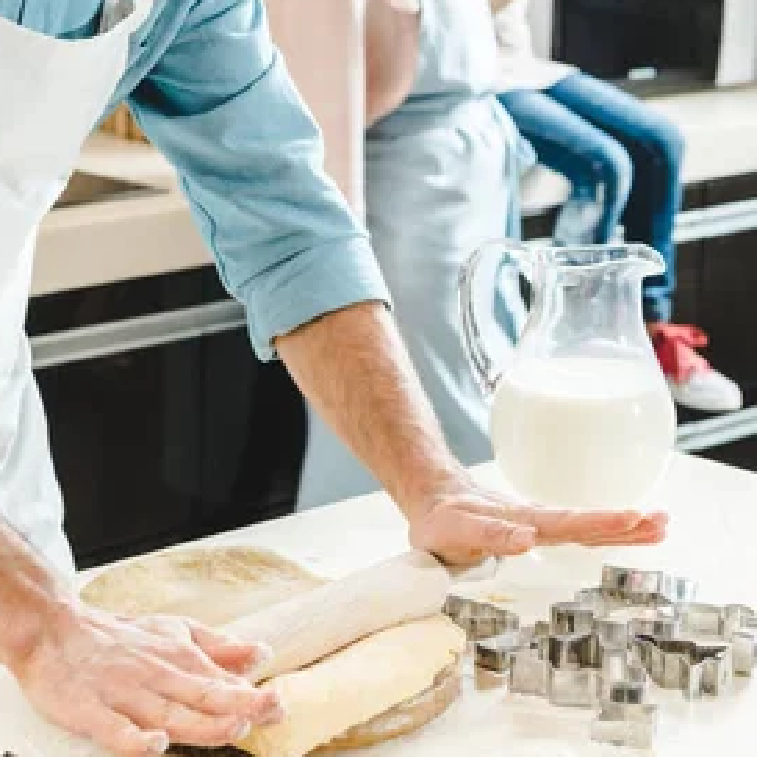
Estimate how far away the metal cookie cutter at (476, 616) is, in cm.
132.3
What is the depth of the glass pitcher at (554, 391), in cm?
148.9
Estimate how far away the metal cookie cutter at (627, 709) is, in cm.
119.4
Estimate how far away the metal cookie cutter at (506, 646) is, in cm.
127.2
